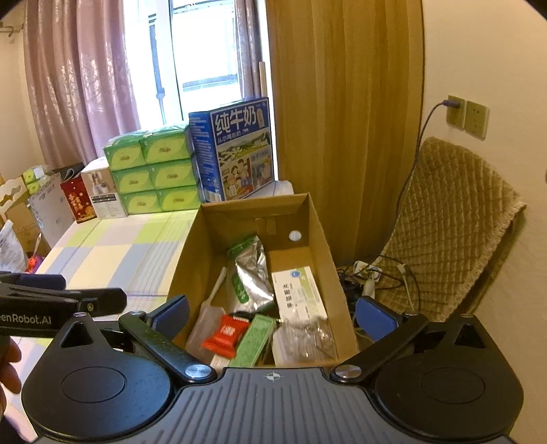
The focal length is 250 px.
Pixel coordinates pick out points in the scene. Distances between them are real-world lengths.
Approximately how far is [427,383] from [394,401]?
11mm

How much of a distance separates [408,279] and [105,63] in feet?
6.614

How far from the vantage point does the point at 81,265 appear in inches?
21.95

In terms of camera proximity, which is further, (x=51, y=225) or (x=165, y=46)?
(x=165, y=46)

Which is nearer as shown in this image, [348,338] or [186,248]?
[348,338]

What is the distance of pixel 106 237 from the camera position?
655mm

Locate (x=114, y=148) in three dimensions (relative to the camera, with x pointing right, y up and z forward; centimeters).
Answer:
(-44.4, 24.7, 59.0)

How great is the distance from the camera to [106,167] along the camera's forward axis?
62.6 cm

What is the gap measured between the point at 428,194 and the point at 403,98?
32.5 cm

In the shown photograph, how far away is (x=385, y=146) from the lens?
0.770 meters

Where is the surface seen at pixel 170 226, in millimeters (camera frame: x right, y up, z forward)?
(-280, 26, 672)

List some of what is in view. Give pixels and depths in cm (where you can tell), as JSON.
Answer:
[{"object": "silver-green foil pouch", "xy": [251, 277], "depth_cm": 43.7}, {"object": "white medicine carton", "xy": [297, 294], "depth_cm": 42.0}, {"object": "clear bag", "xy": [308, 338]}, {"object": "red sachet", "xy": [226, 335], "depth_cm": 32.4}, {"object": "quilted chair", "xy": [444, 222], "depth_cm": 58.6}, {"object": "open cardboard box", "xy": [321, 246]}]

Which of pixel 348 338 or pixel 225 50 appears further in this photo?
pixel 225 50

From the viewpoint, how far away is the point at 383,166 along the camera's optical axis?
0.816 metres

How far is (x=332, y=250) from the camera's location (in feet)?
3.380

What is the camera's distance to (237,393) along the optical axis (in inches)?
1.92

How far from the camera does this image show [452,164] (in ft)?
1.777

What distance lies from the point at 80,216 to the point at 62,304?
0.844m
